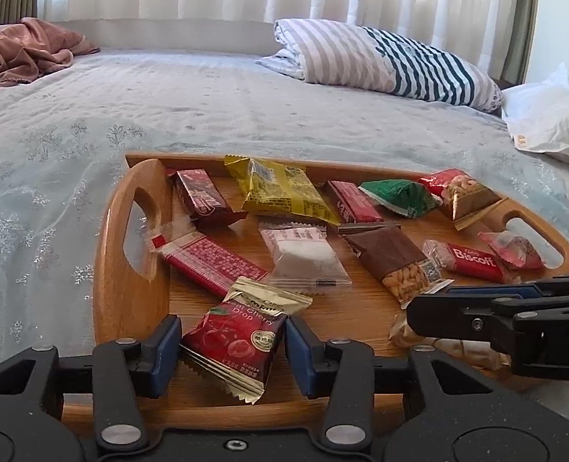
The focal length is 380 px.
Estimate the distance between the camera and the spot at pixel x=77, y=279. No need to be exact. 183 mm
Are the camera and the spot at pixel x=437, y=230 separated by more than 400 mm? Write 1 for yes and 0 for no. 0
Say the depth of the spot at pixel x=63, y=344. No need to be exact. 141 mm
Roughly how far is the spot at pixel x=158, y=7 from the spot at pixel x=437, y=230 in the actual scene? No need to be exact. 1446 mm
Determine whether the spot at pixel x=81, y=44 is located at a distance greater than 500 mm from the camera. Write 1 for yes and 0 for no. 1
Quick one: depth of the spot at pixel x=215, y=9? No need to be exact. 1330 mm
What's the distance from my viewpoint to the spot at pixel x=412, y=18? No need to be exact. 1449 mm
Give me the depth of the spot at pixel x=158, y=7. No need to be exact. 1273 mm
